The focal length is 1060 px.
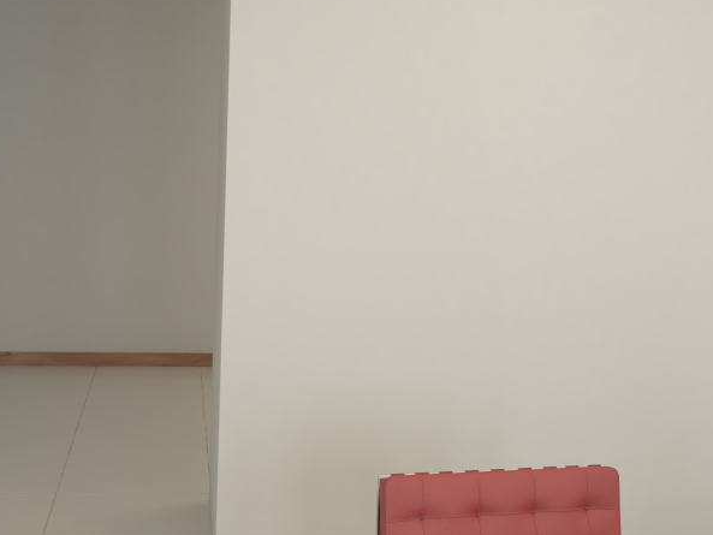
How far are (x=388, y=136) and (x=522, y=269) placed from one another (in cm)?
74

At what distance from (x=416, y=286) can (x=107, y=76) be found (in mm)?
3797

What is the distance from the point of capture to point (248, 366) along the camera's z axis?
3.97m

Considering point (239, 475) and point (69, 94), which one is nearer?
point (239, 475)

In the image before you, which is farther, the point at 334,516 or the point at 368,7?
the point at 334,516

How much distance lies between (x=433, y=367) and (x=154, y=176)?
3656mm

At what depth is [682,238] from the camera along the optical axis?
4.18 metres

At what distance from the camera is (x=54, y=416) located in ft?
20.0

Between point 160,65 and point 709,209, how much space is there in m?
4.13

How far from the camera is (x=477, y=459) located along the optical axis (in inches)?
164

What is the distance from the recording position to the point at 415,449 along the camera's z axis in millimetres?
4125

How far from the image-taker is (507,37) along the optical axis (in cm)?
395

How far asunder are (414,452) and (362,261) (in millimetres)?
780

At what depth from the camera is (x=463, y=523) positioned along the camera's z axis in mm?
2867

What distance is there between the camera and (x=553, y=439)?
422 cm

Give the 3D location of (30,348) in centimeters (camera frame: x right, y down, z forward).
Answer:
(-220, 54, 723)

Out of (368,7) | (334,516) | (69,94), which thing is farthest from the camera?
(69,94)

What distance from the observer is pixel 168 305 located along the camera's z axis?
7.34 meters

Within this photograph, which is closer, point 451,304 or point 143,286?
point 451,304

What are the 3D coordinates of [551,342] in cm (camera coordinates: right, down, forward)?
(76, 29, 415)

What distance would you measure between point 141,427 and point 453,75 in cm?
301

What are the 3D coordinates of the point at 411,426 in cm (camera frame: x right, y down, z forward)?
(21, 61, 411)

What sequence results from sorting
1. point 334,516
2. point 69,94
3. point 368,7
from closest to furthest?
point 368,7
point 334,516
point 69,94
